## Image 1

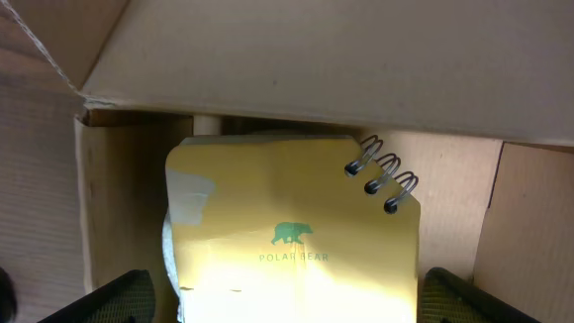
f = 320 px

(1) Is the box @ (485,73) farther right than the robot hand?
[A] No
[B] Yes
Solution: B
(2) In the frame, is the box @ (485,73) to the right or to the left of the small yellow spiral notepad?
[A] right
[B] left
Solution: A
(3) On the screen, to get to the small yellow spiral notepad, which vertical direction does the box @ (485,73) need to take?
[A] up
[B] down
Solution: B
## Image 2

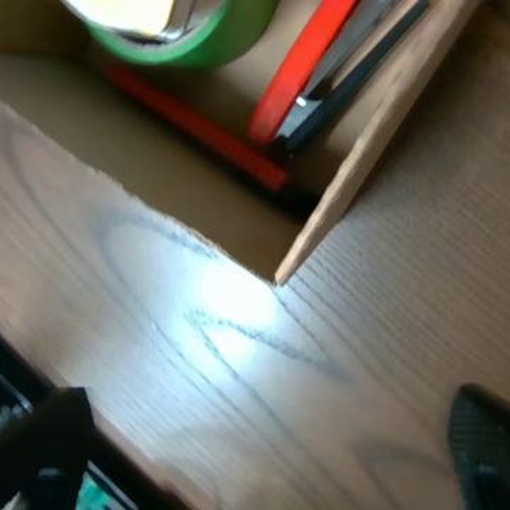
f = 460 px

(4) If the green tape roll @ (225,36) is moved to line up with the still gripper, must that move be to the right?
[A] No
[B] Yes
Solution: B
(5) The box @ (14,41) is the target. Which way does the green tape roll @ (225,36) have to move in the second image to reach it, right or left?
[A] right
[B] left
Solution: B
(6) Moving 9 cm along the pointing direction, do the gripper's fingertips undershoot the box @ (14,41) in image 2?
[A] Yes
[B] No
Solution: A
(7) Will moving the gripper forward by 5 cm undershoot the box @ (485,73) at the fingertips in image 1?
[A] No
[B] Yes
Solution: A
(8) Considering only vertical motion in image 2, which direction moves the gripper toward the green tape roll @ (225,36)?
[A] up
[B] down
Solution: A
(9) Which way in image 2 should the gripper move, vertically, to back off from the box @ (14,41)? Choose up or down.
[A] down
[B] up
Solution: A
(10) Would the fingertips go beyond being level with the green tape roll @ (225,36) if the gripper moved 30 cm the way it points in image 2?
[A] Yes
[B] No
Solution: A
